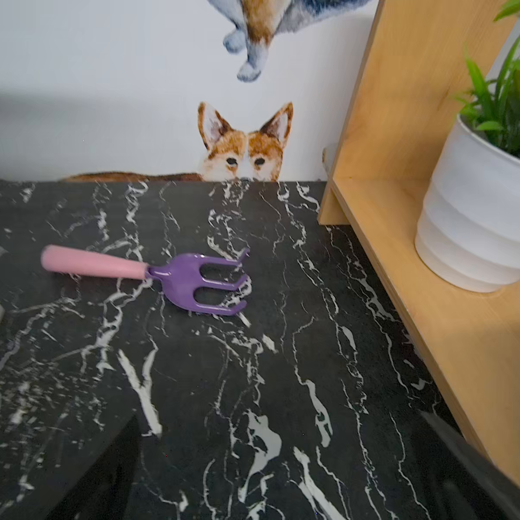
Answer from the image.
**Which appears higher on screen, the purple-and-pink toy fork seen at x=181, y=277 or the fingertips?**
The purple-and-pink toy fork seen at x=181, y=277 is higher in the image.

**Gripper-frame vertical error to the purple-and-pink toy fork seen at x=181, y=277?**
It's 6.5 cm down in the gripper's frame.

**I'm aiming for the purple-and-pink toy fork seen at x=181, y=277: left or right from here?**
Pretty sure it's left.

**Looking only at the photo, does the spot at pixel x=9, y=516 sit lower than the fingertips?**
Yes.

